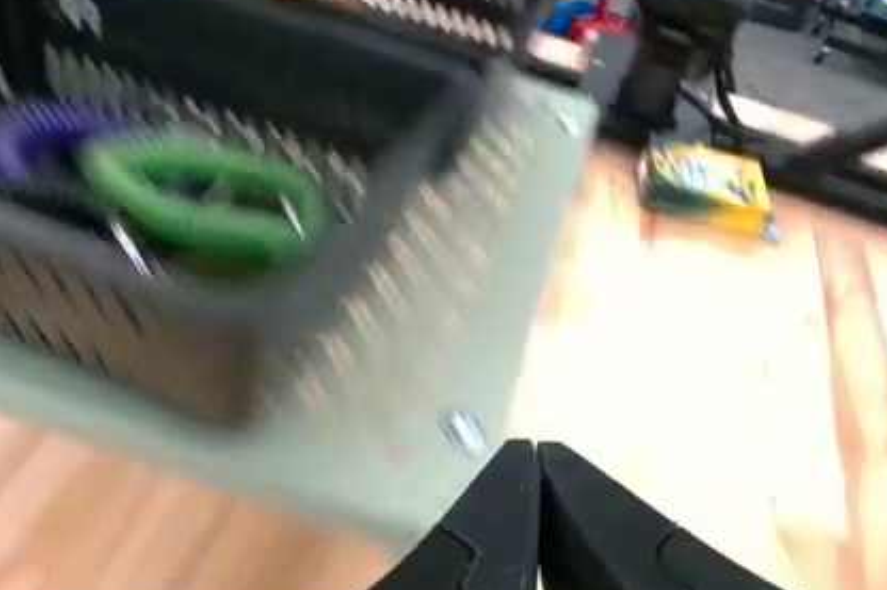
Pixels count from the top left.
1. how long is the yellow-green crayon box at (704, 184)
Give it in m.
0.106 m
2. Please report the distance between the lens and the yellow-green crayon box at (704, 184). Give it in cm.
54.0 cm
